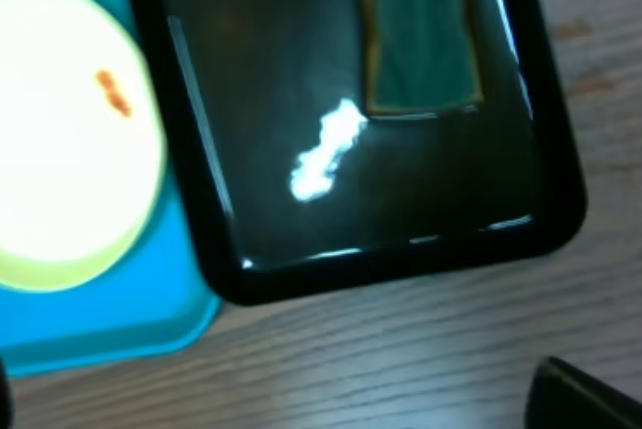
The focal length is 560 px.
In order to be centred horizontally, the green sponge at (419, 9) would have to be shifted to the left.
In this photo, the way the basin at (531, 209) must go, left or right, to reach the green sponge at (419, 9) is left.
In this shot, the vertical image direction of the green sponge at (419, 9) with respect to the basin at (531, 209) is up.
